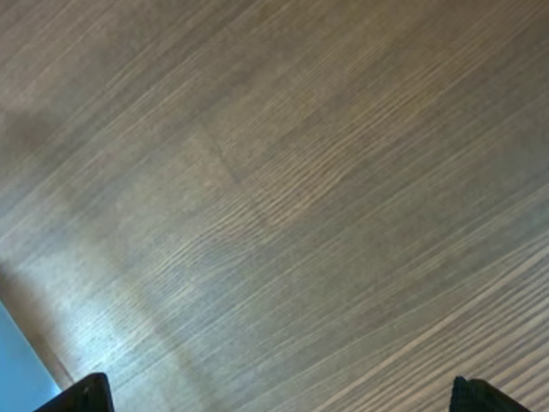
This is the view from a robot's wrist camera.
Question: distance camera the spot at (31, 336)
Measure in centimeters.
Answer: Roughly 41.1 centimeters.

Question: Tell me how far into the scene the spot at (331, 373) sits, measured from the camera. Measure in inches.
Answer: I'd estimate 14.0 inches.

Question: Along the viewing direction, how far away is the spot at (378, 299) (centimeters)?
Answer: Its depth is about 34.8 centimeters.

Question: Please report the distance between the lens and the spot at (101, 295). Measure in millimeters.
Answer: It's 396 millimeters away.

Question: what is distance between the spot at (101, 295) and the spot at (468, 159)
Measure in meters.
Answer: I'd say 0.296 meters.

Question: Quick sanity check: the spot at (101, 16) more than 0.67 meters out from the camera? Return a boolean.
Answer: false

